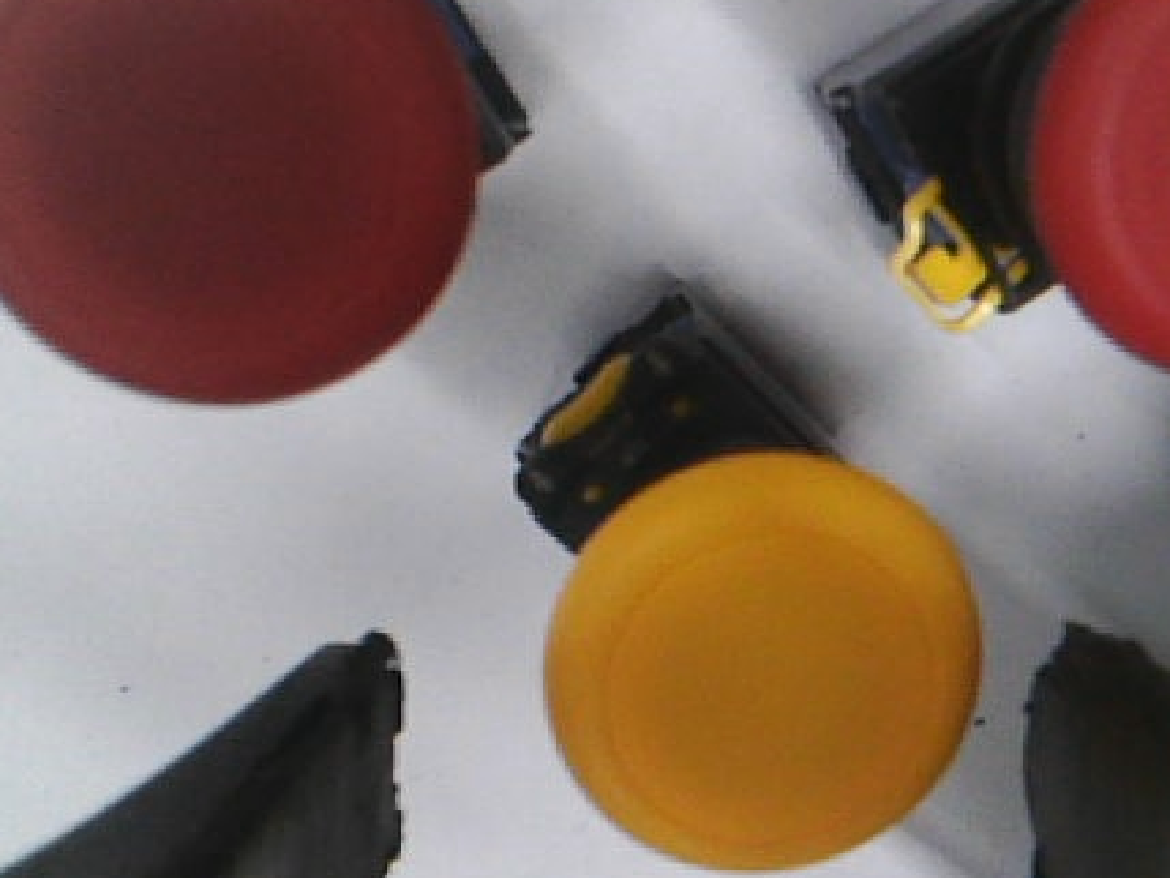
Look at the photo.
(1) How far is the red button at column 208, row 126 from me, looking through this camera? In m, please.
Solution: I'd estimate 0.097 m.
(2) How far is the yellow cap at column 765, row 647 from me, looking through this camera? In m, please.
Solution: I'd estimate 0.115 m.
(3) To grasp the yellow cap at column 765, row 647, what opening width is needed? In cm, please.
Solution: 3.8 cm or so.
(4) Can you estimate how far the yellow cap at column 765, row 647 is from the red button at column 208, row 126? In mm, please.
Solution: Close to 60 mm.
